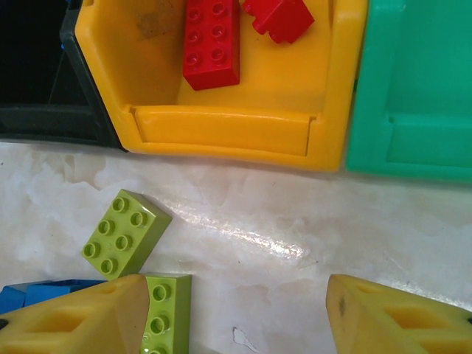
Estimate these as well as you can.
the orange-yellow bin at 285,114 sideways distance from gripper: right 22 millimetres
the green container at 411,129 side-to-side offset from the fingertips: right 68 millimetres
remaining TCP advance to the orange-yellow bin: 61 millimetres
vertical error from the gripper's centerline to the orange-yellow bin, wrist view: up 42 millimetres
